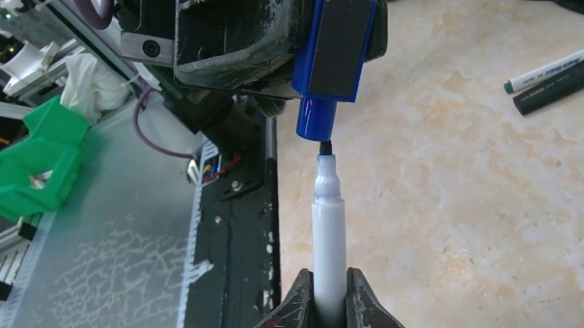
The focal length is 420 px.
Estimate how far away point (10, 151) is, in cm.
79.8
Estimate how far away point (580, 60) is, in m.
0.41
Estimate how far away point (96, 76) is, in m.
0.85
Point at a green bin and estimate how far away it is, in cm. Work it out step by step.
Location: (14, 194)
Edges: (7, 218), (43, 139)
Size in pixels = sqrt((43 - 7)^2 + (218 - 139)^2) = 87 px
True size ≈ 16.4 cm
Depth = focal length * true size / size in pixels = 420 * 16.4 / 87 = 79.2 cm
